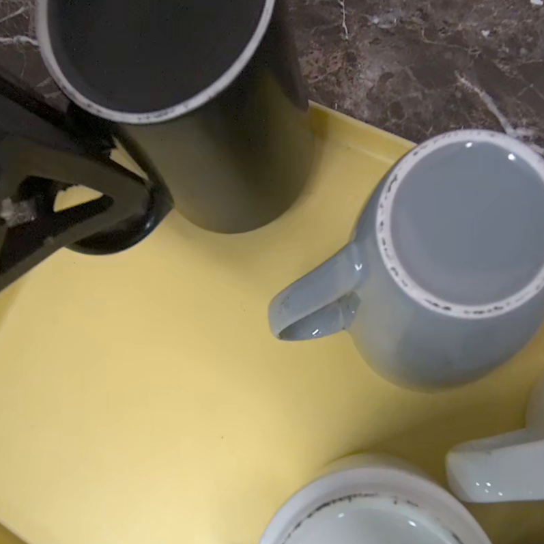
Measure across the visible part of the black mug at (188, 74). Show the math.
Real span ≈ 7.3 cm
Opposite edges: (72, 101), (294, 51)
Span in the image = √((294 − 72)² + (101 − 51)²) = 228 px
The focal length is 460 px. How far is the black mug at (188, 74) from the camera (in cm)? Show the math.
Depth = focal length × real span ÷ span in the image = 460 × 7.3 ÷ 228 = 14.7 cm
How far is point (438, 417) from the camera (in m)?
0.220
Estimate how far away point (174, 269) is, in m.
0.251
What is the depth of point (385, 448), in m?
0.221
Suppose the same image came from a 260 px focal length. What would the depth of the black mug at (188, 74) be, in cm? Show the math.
Depth = focal length × real span ÷ span in the image = 260 × 7.3 ÷ 228 = 8.3 cm
